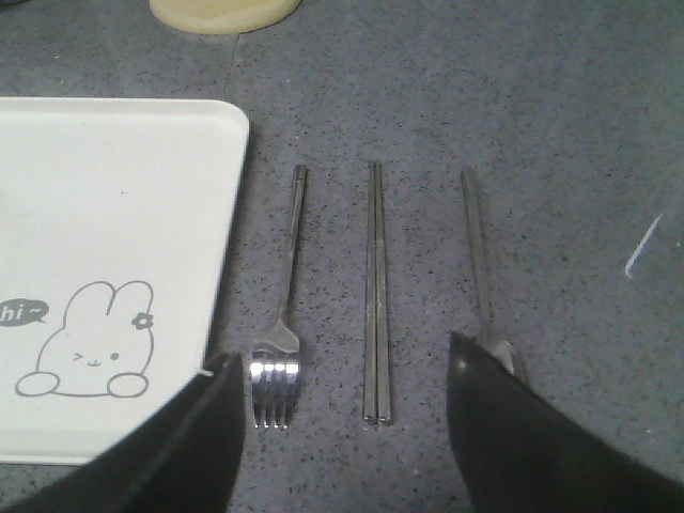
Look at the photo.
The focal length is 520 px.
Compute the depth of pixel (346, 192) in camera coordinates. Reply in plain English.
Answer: Seen from the camera, pixel (346, 192) lies at a depth of 359 millimetres.
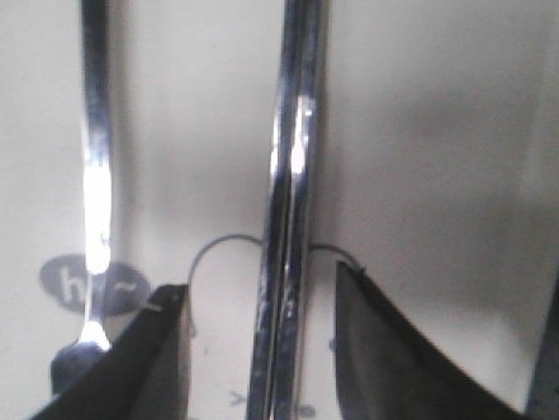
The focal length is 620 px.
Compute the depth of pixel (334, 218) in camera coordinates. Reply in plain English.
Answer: Seen from the camera, pixel (334, 218) lies at a depth of 160 millimetres.
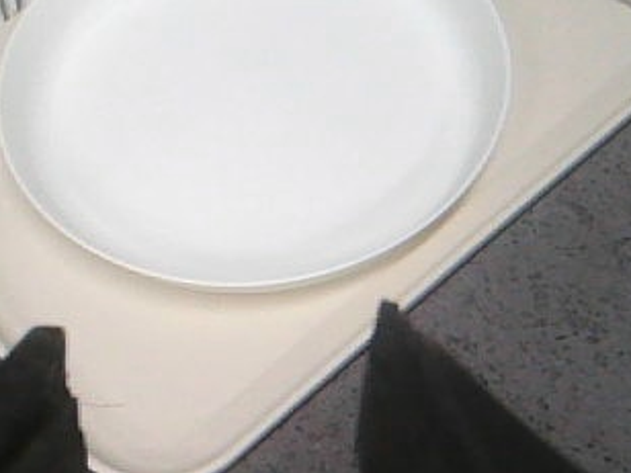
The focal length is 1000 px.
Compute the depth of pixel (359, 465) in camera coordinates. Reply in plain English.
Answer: Seen from the camera, pixel (359, 465) lies at a depth of 295 millimetres.
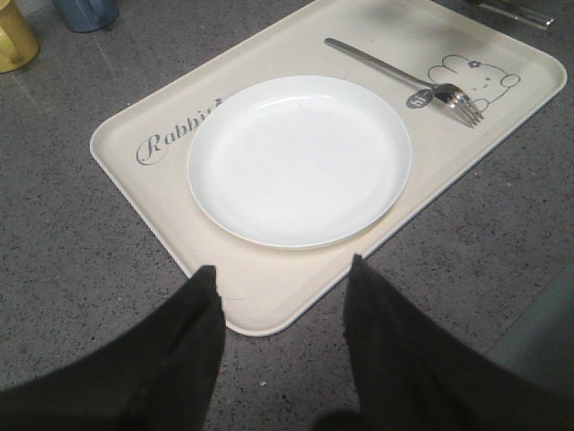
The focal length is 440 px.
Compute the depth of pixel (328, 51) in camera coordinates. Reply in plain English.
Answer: Seen from the camera, pixel (328, 51) lies at a depth of 460 millimetres.
